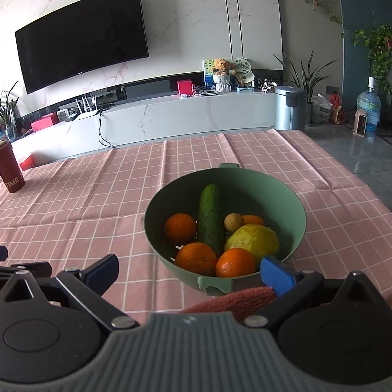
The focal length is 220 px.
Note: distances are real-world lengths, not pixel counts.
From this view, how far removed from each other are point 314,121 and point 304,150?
168.4cm

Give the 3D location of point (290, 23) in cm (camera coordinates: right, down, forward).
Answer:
(88.7, -161.5, 150.9)

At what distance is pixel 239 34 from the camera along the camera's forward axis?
1.572 m

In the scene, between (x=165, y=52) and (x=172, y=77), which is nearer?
(x=165, y=52)

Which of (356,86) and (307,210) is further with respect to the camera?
(356,86)

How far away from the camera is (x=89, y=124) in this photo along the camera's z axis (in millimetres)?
1669

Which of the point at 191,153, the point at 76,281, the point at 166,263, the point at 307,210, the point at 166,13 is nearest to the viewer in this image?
the point at 76,281

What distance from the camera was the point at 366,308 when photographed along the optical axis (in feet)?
0.169

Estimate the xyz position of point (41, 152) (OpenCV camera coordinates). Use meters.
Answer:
(-1.436, -0.419, 1.722)

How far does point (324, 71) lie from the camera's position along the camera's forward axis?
1778 millimetres

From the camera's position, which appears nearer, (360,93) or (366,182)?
(366,182)

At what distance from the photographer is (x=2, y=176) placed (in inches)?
19.89

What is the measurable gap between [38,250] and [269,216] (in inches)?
16.12

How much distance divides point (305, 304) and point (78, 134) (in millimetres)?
2012

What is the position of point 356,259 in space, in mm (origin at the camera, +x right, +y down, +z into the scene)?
(239, 91, 265)

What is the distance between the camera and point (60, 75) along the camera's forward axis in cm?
149.8

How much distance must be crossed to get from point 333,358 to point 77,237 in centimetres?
41.1

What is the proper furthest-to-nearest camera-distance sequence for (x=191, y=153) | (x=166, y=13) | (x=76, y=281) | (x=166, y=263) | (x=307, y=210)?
(x=166, y=13), (x=191, y=153), (x=307, y=210), (x=166, y=263), (x=76, y=281)

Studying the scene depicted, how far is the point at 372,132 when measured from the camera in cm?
167.9

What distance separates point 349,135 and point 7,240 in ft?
7.627

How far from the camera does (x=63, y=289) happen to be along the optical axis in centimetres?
7.0

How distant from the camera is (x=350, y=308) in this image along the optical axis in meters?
0.054

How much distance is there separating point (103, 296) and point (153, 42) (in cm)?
193.1
